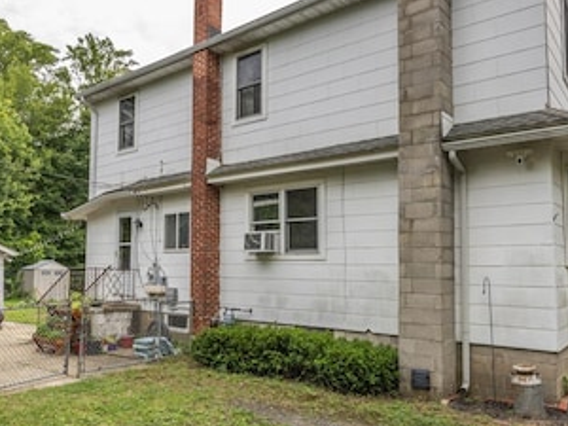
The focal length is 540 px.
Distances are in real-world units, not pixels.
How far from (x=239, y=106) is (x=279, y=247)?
308 centimetres

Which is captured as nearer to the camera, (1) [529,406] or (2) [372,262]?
(1) [529,406]

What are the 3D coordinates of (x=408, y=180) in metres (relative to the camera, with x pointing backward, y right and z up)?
(-7.87, 1.82, 0.50)

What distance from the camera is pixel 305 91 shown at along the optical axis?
9.85m

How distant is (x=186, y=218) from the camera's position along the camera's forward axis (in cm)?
1189

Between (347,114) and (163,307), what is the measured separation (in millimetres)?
5834

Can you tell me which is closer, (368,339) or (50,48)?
(368,339)

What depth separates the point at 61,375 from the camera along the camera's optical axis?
9049 millimetres

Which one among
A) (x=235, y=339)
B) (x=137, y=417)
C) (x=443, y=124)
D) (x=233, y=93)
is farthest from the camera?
(x=233, y=93)

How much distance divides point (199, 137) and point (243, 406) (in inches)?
225

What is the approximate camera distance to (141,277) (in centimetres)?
1265

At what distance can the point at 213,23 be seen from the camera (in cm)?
1140

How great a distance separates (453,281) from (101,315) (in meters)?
7.39

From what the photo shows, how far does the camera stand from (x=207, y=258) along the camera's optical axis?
10.9m

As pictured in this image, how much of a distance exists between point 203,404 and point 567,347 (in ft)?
16.7

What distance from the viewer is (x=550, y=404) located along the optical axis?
722 centimetres

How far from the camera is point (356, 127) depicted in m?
9.09

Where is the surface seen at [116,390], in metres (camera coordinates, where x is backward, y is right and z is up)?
(-7.81, -2.35, -2.46)

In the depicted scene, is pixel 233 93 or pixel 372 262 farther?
pixel 233 93

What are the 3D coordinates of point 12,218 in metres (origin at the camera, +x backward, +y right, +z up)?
(-25.67, -12.90, -0.18)

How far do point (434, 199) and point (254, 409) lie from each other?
367cm

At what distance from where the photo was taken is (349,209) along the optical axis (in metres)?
9.12

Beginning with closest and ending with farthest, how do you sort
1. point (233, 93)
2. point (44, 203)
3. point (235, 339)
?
point (235, 339) → point (233, 93) → point (44, 203)
